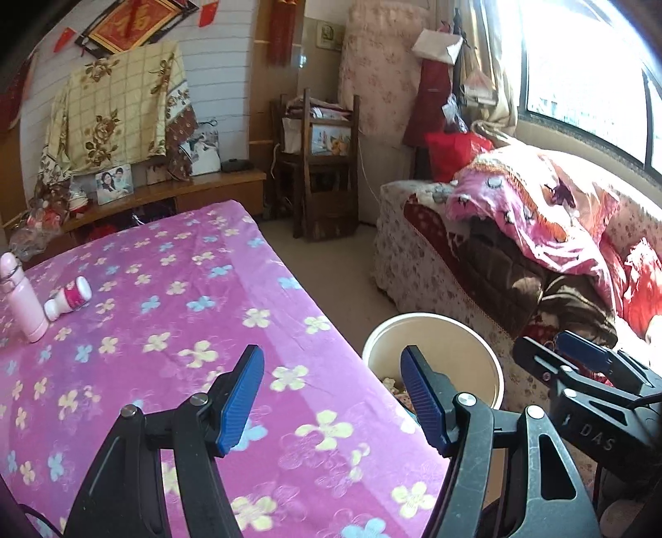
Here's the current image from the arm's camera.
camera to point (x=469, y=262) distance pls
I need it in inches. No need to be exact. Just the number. 23
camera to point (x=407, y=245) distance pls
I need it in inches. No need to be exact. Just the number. 34
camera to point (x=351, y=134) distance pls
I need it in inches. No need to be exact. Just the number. 53
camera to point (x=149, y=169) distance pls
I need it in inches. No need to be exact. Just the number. 46
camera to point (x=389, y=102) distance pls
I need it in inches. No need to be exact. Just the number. 51
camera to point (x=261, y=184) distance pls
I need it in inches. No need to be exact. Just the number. 54
